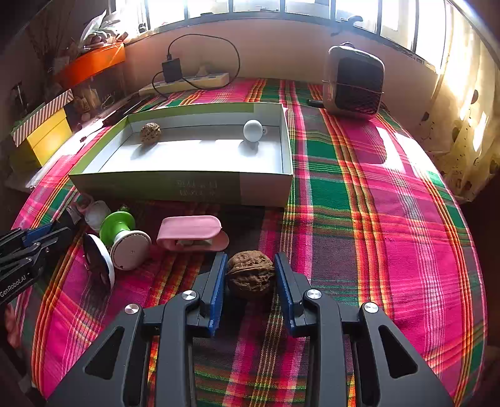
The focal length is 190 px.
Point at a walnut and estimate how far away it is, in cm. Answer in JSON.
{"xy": [250, 270], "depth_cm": 10.2}
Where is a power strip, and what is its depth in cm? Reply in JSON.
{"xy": [216, 79], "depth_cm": 38.2}
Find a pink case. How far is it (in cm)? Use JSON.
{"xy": [203, 226], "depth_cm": 12.0}
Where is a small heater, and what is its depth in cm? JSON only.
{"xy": [353, 82], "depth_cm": 23.0}
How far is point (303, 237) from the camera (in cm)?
14.0
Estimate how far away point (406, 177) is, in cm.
18.7
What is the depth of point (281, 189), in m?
0.14
